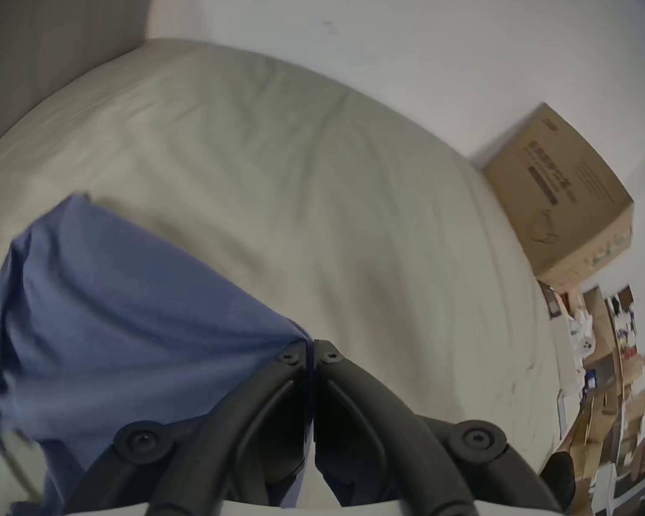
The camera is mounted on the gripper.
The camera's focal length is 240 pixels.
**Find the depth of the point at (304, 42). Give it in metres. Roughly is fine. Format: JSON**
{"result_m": 0.54}

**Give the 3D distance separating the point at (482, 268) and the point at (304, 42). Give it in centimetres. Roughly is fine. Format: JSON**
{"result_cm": 80}

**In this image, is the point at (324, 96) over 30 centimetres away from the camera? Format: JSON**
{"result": true}

